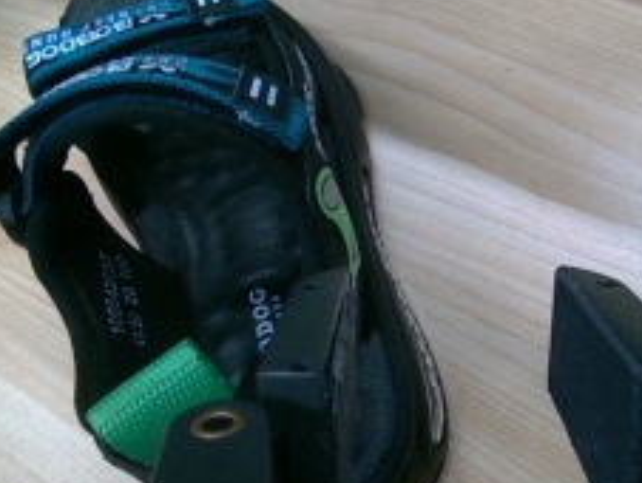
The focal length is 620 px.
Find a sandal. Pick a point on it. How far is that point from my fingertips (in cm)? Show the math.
Where the fingertips would meet: at (451, 308), depth ~ 11.2 cm
Sandal: at (188, 86), depth ~ 12.3 cm
Forward = object depth - fingertip depth = 12.3 - 11.2 = 1.1 cm
Right of the fingertips ~ -5.1 cm
Down from the fingertips ~ -4.3 cm
Straight-line distance = sqrt(forward**2 + right**2 + down**2) = sqrt(1.1**2 + (-5.1)**2 + (-4.3)**2) = 6.8 cm
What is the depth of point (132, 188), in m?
0.19
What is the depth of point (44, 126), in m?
0.12
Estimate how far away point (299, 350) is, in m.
0.08
